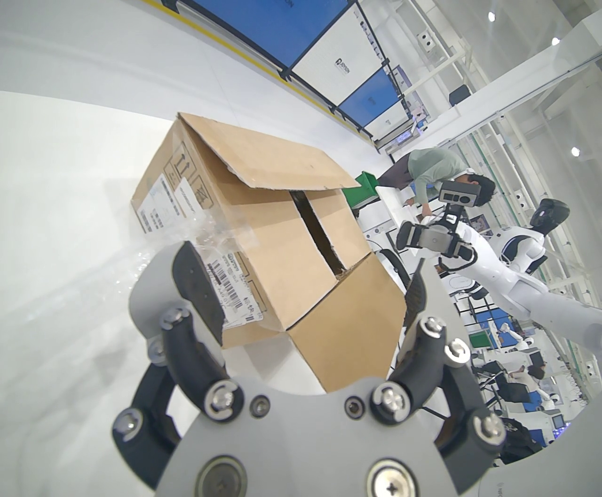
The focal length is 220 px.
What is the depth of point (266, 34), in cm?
216.2
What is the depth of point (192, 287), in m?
0.090
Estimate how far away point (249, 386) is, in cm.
5.9
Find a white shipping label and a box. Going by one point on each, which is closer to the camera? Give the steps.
White shipping label: pixel (239, 304), depth: about 22.7 cm
Box: pixel (306, 275), depth: about 25.9 cm
Depths: 22.7 < 25.9
Closer: white shipping label
